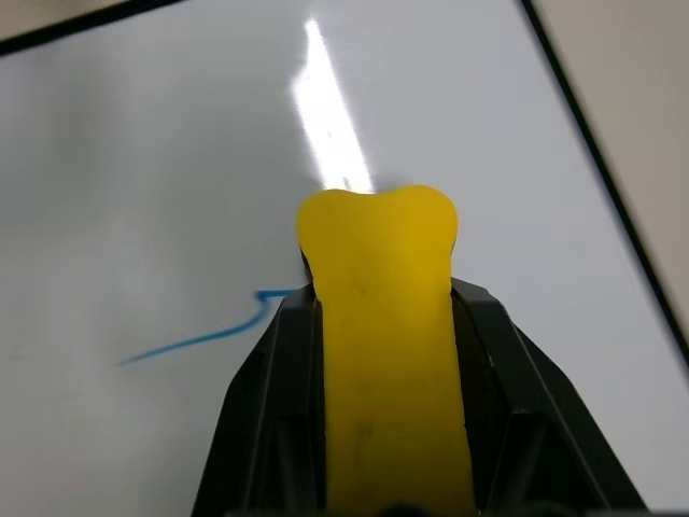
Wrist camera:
The estimated depth of the eraser at (382, 355) from the camera is 8 cm.
The photo places the point at (364, 78) at a depth of 13 cm.
Along the camera's viewing axis, the point at (303, 488) is 6 cm out.
For the point at (158, 32) versus the point at (364, 207), the deeper object is the point at (158, 32).
The distance between the lens and the point at (325, 145) is 13 cm.
Relative to the camera, the point at (223, 323) sits at a depth of 12 cm.
